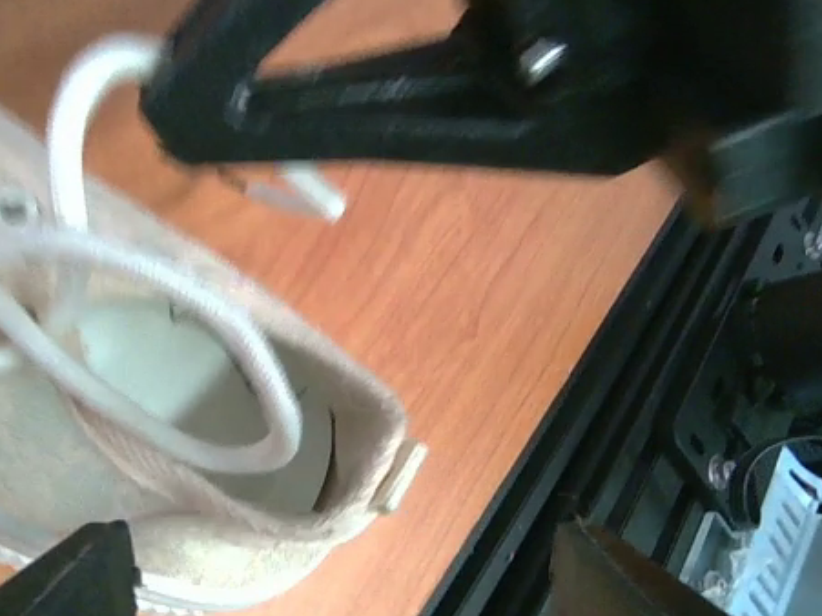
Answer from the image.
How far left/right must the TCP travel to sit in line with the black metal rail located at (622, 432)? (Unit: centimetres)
It comes to 12.2 cm right.
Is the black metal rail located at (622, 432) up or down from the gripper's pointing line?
Move the gripper down.
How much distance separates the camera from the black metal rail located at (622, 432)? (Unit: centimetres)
I'd say 31.1 cm.
